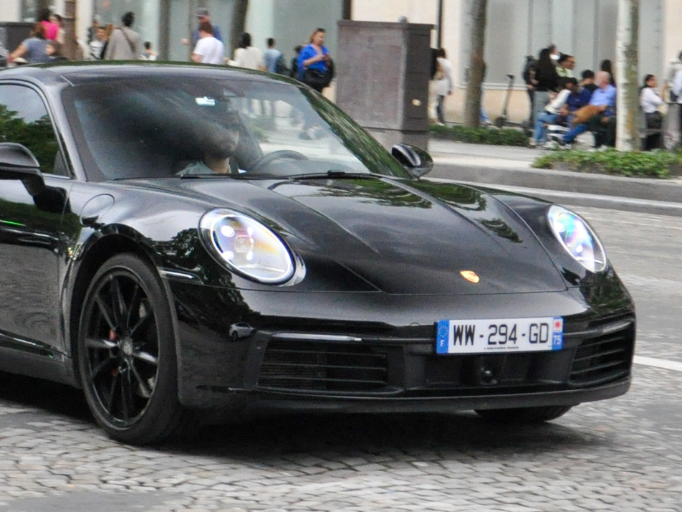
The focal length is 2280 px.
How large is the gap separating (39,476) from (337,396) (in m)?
0.96

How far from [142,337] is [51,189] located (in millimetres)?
791

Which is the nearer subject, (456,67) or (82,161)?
(82,161)

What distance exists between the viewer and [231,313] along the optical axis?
7115 millimetres

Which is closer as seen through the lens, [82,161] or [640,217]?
[82,161]

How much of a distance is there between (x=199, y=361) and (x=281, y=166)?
1.23 m

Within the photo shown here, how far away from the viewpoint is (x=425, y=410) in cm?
727

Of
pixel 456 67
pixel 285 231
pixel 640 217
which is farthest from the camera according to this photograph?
pixel 456 67

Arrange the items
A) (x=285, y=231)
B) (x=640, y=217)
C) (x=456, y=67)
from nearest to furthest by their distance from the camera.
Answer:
(x=285, y=231), (x=640, y=217), (x=456, y=67)

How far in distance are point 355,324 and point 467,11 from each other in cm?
4601

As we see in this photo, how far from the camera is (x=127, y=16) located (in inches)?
1546

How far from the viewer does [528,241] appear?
7.73 m

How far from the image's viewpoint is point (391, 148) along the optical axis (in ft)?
28.2

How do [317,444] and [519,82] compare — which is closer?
[317,444]

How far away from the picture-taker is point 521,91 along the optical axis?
2073 inches

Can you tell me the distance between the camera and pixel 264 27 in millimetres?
53248

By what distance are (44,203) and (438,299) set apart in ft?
5.16

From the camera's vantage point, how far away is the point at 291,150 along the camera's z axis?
8.32 metres

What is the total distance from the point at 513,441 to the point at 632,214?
14033 mm

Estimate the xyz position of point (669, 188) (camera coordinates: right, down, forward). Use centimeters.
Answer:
(340, -70, 2379)

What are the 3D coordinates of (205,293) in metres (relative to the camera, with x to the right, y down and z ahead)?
(-0.43, 0.12, 7.18)

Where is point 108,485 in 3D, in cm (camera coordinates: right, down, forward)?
(-70, 70, 690)

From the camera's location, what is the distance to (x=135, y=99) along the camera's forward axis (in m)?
8.38
